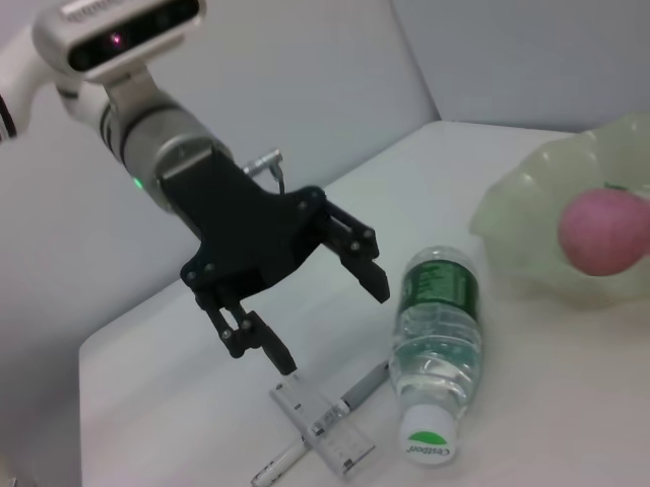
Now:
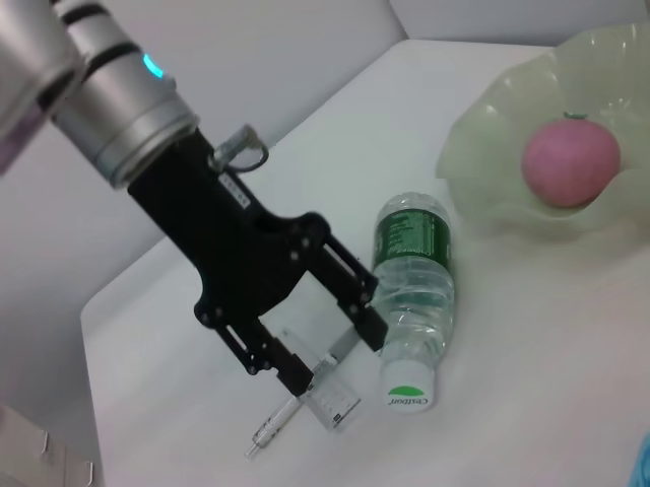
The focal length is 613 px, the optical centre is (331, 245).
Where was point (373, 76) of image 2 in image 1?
[404, 150]
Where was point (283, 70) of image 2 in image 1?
[319, 134]
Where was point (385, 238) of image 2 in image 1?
[414, 285]
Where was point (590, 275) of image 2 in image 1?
[626, 342]
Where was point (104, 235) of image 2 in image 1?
[119, 271]
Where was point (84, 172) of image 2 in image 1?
[112, 207]
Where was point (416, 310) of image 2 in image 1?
[442, 358]
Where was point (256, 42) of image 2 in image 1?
[296, 105]
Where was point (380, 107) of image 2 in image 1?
[410, 176]
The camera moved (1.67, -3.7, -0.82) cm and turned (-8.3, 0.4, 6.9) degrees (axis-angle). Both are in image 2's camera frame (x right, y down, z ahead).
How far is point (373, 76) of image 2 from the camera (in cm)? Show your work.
Match in image 1: (404, 150)
Lens distortion: small
With the camera's turn undone = (404, 150) rotated by (8.3, -0.4, -6.9) degrees = (384, 48)
Parallax in y = 48 - 76 = -28 px
Pixels from centre = 48 - 245 = -197 px
Depth = (focal length * move down - pixels from centre * move ahead) / parallax = (613 * (-3.7) - (-197) * (-0.82)) / (-28) = (-2268.1 - 161.54) / (-28) = -2429.64 / (-28) = 86.8 cm
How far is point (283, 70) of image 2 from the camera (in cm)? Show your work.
Match in image 1: (319, 134)
Lens distortion: small
With the camera's turn undone = (319, 134) rotated by (8.3, -0.4, -6.9) degrees = (295, 42)
Parallax in y = 42 - 70 = -28 px
Pixels from centre = 42 - 245 = -203 px
Depth = (focal length * move down - pixels from centre * move ahead) / parallax = (613 * (-3.7) - (-203) * (-0.82)) / (-28) = (-2268.1 - 166.46) / (-28) = -2434.56 / (-28) = 86.9 cm
